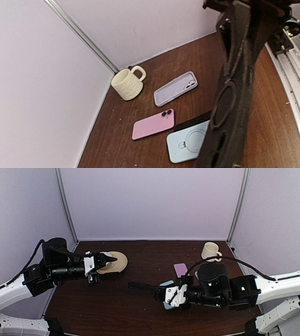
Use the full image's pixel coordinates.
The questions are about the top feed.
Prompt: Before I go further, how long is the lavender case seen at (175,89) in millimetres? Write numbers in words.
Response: one hundred fifty-six millimetres

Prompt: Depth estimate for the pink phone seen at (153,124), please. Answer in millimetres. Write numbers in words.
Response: five hundred fifty-six millimetres

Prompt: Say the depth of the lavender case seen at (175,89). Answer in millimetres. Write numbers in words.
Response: five hundred ninety-eight millimetres

